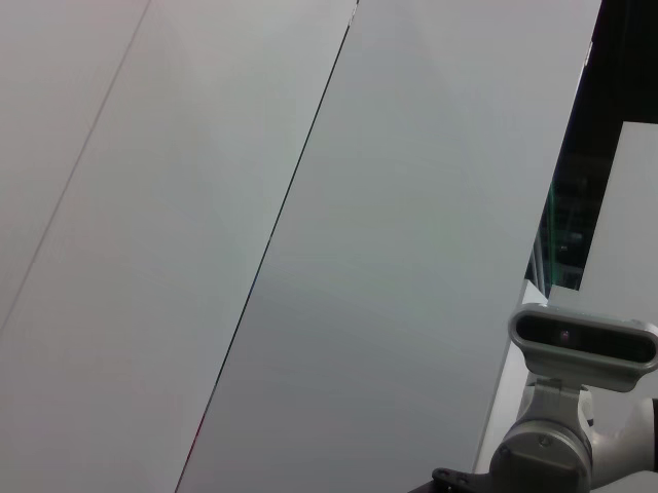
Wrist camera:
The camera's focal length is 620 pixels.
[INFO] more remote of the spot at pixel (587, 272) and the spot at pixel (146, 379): the spot at pixel (587, 272)
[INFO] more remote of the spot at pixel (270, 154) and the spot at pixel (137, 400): the spot at pixel (270, 154)
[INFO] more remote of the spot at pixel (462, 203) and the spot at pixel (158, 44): the spot at pixel (462, 203)
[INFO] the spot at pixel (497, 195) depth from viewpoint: 94 centimeters
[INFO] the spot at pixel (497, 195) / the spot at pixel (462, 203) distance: 5 centimeters
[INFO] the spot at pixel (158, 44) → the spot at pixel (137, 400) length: 44 centimeters
